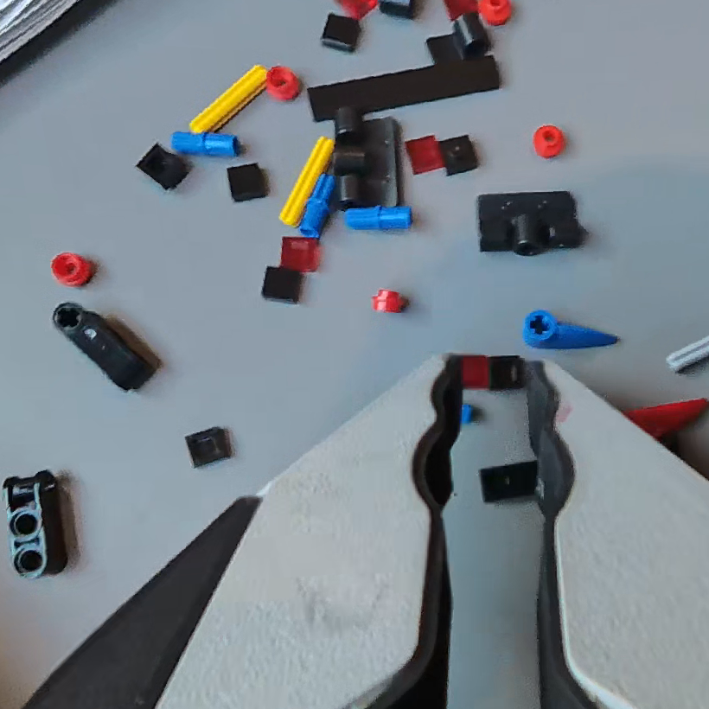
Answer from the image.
Compute the depth of the blue cone at (565, 335) in camera coordinates.
A) 160 mm
B) 39 mm
C) 79 mm
D) 20 mm
Answer: A
The surface at (606, 558) or the surface at (534, 480), farther from camera?
A) the surface at (534, 480)
B) the surface at (606, 558)
Answer: A
Depth estimate for the surface at (427, 609), please.
A) 75 mm
B) 164 mm
Answer: A
Length of the straight line joining the surface at (427, 609) and the blue cone at (565, 335)?
A) 100 mm
B) 59 mm
Answer: A
the surface at (296, 439) further from lens than the surface at (156, 111)
A) No
B) Yes
Answer: A
Camera distance of the surface at (479, 246)?
A) 174 mm
B) 391 mm
C) 116 mm
D) 261 mm
Answer: A
What distance separates the surface at (156, 111) from the surface at (606, 558)?
A) 348 mm
B) 163 mm
Answer: B
